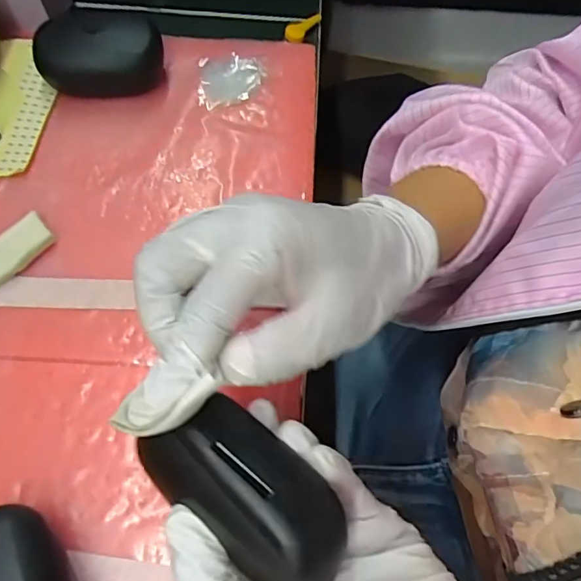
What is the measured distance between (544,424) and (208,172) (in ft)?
0.821

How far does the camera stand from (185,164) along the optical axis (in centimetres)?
33.3

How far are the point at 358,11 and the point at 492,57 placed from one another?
275 millimetres

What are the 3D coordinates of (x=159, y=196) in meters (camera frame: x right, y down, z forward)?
(-0.087, -0.062, 0.320)

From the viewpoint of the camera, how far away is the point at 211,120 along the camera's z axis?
0.348 metres

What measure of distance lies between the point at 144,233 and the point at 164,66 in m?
0.145

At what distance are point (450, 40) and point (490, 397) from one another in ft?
2.807

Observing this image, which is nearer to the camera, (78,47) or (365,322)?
(365,322)

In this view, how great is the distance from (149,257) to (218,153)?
0.181 metres

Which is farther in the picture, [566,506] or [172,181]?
[172,181]

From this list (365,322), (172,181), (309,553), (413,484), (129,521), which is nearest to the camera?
(309,553)

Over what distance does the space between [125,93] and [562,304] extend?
30.9cm

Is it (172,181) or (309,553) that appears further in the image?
(172,181)

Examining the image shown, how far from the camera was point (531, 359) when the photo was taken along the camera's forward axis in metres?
0.195

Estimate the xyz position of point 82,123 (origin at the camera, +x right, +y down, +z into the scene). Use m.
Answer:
(-0.146, -0.117, 0.340)

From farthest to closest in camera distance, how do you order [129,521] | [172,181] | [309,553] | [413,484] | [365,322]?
[172,181], [413,484], [129,521], [365,322], [309,553]

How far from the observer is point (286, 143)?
348 mm

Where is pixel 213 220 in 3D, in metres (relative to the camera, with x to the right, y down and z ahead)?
(-0.029, -0.027, 0.185)

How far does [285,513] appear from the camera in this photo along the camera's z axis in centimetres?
15.3

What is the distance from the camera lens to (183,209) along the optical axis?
0.316 m

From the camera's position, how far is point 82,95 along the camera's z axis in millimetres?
345

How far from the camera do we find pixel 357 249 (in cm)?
18.0

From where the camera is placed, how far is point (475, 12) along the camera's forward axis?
0.810 m
